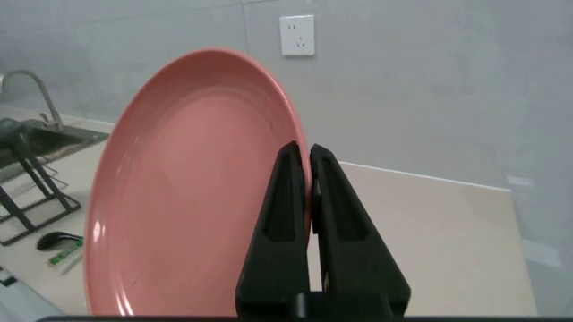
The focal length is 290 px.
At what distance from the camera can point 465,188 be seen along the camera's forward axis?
59.6 cm

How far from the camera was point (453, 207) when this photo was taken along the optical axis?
1.794ft

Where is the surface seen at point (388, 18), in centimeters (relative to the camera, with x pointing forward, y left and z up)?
(56.2, -20.6, 28.2)

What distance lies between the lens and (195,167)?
171 millimetres

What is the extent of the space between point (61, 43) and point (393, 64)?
1.258m

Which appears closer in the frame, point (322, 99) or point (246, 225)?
point (246, 225)

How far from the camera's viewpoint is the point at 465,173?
25.00 inches

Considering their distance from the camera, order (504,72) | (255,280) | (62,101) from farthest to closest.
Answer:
(62,101) → (504,72) → (255,280)

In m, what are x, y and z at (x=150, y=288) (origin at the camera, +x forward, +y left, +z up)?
(0.167, 0.076, -0.073)

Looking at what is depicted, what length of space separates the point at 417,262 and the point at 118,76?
1127mm

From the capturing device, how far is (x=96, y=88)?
1184 millimetres

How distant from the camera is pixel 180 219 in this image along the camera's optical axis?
171 millimetres

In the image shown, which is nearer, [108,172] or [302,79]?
[108,172]

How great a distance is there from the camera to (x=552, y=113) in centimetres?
51.1

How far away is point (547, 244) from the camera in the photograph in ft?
2.050

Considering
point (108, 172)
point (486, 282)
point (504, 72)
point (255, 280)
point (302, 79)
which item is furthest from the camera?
point (302, 79)

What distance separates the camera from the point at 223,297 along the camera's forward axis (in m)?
0.143

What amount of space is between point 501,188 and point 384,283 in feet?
2.317

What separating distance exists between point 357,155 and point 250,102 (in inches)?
24.74

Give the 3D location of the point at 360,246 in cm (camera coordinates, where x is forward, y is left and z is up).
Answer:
(7.5, -2.0, -2.2)

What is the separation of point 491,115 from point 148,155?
62.4cm

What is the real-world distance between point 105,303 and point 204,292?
64 mm

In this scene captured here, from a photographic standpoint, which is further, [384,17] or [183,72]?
[384,17]
